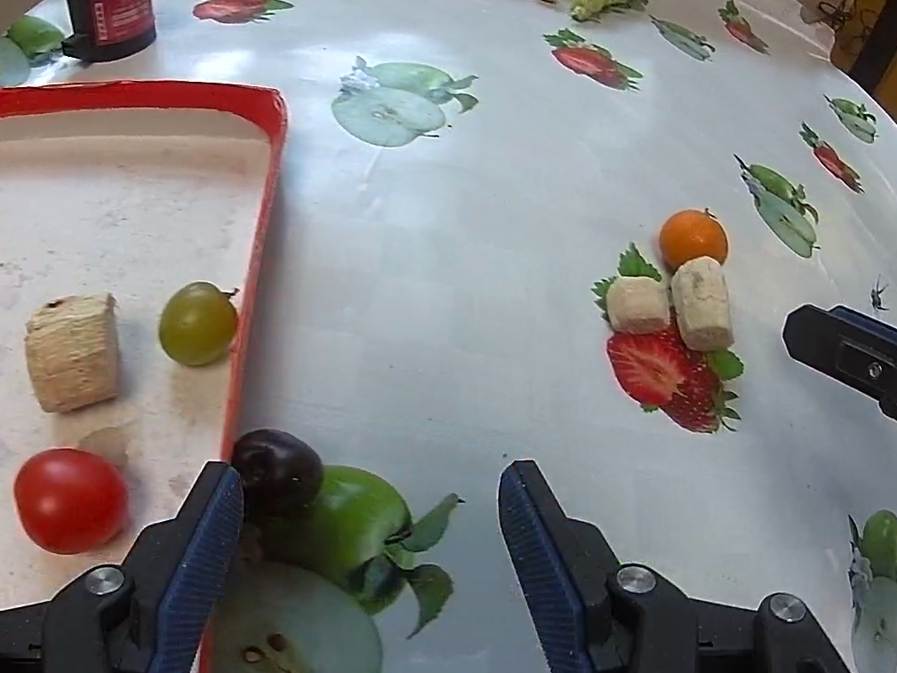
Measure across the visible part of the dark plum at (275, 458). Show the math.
True span ≈ 2.5 cm
Opposite edges: (267, 428), (290, 515)
Apparent span = √((290 - 267)² + (515 - 428)²) = 90 px
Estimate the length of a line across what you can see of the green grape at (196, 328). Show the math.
True span ≈ 2.8 cm
Opposite edges: (182, 364), (214, 285)
Apparent span = √((214 - 182)² + (364 - 285)²) = 85 px
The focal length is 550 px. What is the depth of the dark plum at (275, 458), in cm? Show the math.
Distance = focal length × true span / apparent span = 550 × 2.5 / 90 = 15.3 cm
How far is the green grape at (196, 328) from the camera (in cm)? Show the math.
Distance = focal length × true span / apparent span = 550 × 2.8 / 85 = 18.1 cm
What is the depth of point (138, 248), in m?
0.206
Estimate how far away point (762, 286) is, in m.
0.238
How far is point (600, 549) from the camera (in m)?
0.083
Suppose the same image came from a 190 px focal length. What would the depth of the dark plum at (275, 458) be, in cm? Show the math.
Distance = focal length × true span / apparent span = 190 × 2.5 / 90 = 5.3 cm
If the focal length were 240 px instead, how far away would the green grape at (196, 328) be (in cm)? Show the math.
Distance = focal length × true span / apparent span = 240 × 2.8 / 85 = 7.9 cm
